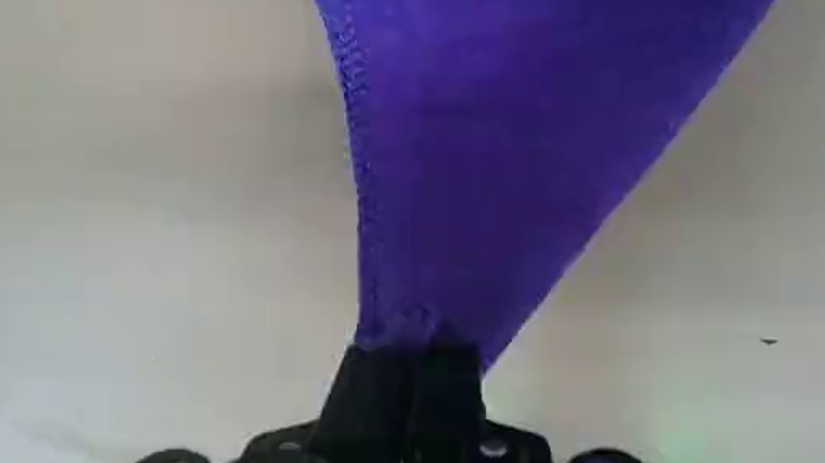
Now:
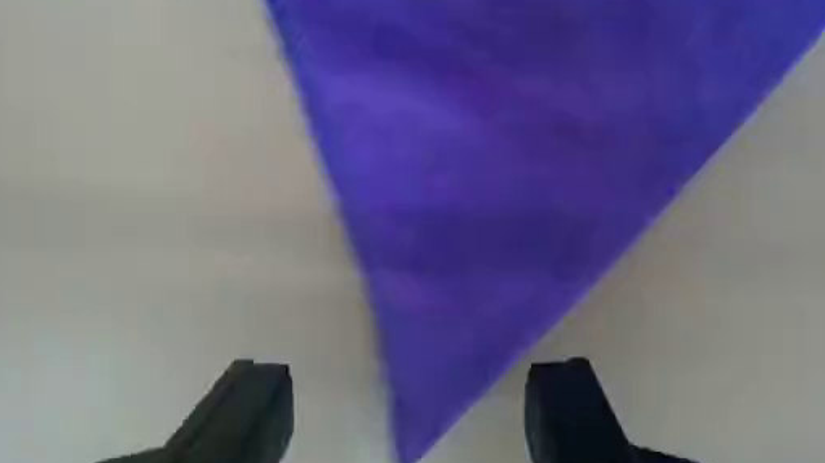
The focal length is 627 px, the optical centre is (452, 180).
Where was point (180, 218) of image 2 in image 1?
[153, 69]
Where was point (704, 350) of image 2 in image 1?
[805, 173]
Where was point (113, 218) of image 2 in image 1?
[79, 77]
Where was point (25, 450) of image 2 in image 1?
[68, 331]
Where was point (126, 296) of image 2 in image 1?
[119, 166]
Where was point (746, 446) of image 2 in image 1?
out of view
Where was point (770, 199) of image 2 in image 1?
out of view
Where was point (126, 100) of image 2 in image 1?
out of view
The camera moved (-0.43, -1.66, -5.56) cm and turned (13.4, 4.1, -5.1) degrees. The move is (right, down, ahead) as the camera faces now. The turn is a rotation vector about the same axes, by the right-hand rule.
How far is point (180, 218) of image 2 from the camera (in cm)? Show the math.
Same point in image 1: (153, 69)
Lens distortion: small
Corrected for the turn = (153, 69) rotated by (-13.4, -4.1, 5.1) degrees = (107, 187)
Shift in x = 107 − 180 = -73 px
Pixels from centre = 107 − 452 = -345 px
Depth = (focal length × move right − pixels from centre × move ahead) ÷ shift = (627 × (-0.43) − (-345) × (-5.56)) ÷ (-73) = (-269.61 − 1918.2) ÷ (-73) = -2187.81 ÷ (-73) = 30.0 cm
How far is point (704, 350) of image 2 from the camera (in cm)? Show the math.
Same point in image 1: (805, 173)
Lens distortion: small
Corrected for the turn = (805, 173) rotated by (-13.4, -4.1, 5.1) degrees = (750, 349)
Shift in x = 750 − 704 = 46 px
Pixels from centre = 750 − 452 = 298 px
Depth = (focal length × move right − pixels from centre × move ahead) ÷ shift = (627 × (-0.43) − 298 × (-5.56)) ÷ 46 = (-269.61 − (-1656.88)) ÷ 46 = 1387.27 ÷ 46 = 30.2 cm
